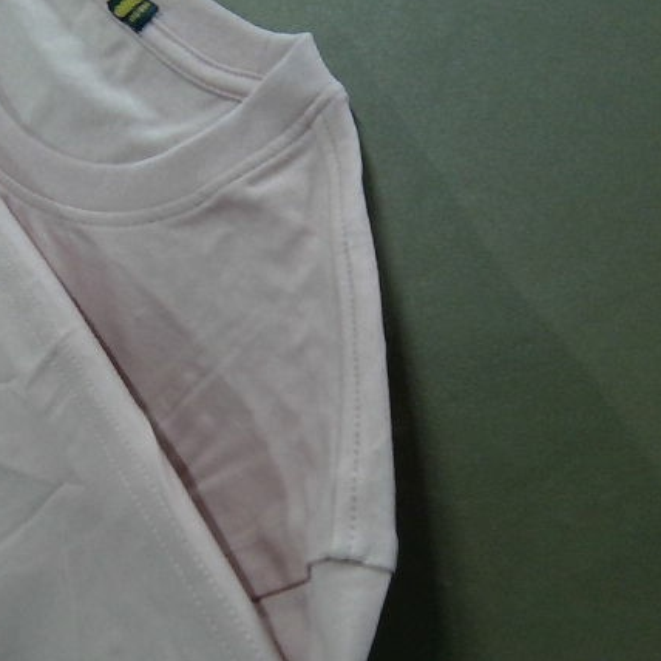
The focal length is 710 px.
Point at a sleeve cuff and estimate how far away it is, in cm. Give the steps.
Position in the image: (349, 604)
Opposite edges: (310, 622), (372, 639)
Size in pixels = √((372 − 310)² + (639 − 622)²) = 64 px
Actual size ≈ 1.7 cm
Distance from the camera = focal length × actual size ÷ size in pixels = 710 × 1.7 ÷ 64 = 18.9 cm
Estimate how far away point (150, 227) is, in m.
0.234
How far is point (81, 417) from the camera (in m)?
0.229
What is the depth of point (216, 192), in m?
0.228
